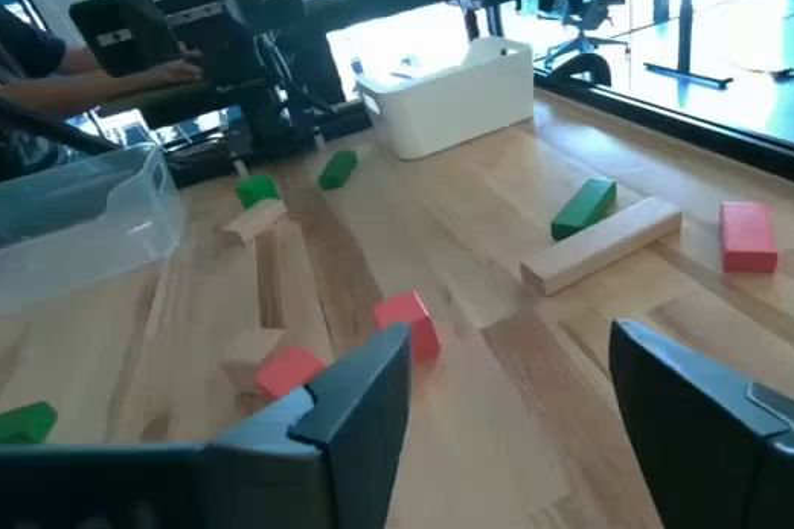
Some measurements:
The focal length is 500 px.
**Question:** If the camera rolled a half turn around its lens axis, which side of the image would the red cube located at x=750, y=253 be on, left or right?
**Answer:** Left

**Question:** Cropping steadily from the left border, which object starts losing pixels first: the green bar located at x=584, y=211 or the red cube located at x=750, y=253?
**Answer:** The green bar

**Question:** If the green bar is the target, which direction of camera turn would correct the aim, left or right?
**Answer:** Right

